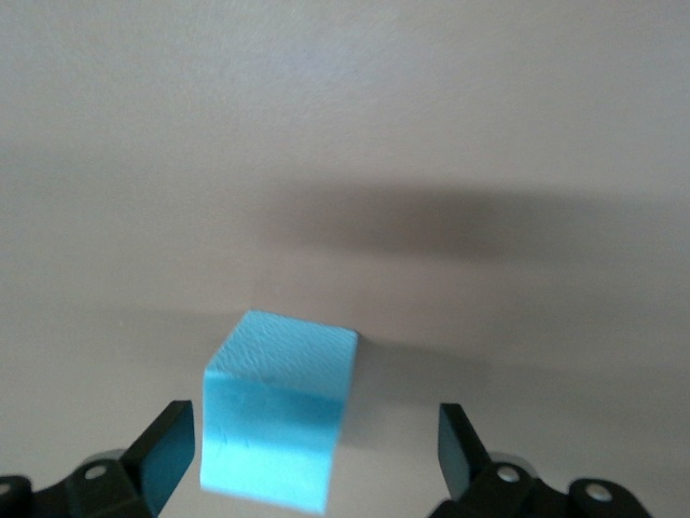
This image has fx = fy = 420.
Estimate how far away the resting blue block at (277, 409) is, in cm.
18.0
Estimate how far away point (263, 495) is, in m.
0.195
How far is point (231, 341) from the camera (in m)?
0.201
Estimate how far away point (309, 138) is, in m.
0.201
